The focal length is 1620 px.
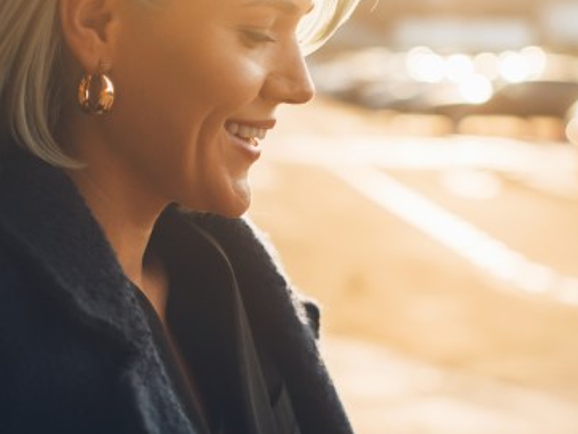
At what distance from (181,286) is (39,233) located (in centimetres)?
39

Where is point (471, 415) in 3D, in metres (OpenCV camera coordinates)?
(0.96, 1.04, 8.47)

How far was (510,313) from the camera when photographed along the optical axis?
12.1 metres

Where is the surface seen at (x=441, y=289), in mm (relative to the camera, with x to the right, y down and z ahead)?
(1257, 599, 13331)

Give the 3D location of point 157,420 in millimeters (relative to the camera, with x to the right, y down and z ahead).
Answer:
(-123, 190, 1505)

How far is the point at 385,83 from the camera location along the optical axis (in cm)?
4785

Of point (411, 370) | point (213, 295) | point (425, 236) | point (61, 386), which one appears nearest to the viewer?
point (61, 386)

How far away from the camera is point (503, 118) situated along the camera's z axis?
1531 inches

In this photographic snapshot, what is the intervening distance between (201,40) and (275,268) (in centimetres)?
45

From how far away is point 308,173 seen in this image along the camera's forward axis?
24551mm

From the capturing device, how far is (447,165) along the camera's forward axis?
2656 centimetres

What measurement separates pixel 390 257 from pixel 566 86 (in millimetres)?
24607

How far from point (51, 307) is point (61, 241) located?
85mm

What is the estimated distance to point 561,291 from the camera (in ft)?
43.2

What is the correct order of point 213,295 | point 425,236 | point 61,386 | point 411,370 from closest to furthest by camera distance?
point 61,386
point 213,295
point 411,370
point 425,236

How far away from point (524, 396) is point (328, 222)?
8998 mm

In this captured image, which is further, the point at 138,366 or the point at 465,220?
the point at 465,220

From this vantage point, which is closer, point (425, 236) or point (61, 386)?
point (61, 386)

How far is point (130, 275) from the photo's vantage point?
1.78 metres

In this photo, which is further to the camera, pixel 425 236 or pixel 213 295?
pixel 425 236

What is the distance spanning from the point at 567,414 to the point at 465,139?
1029 inches

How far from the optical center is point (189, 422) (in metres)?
1.56

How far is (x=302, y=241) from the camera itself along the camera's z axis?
16.3 meters
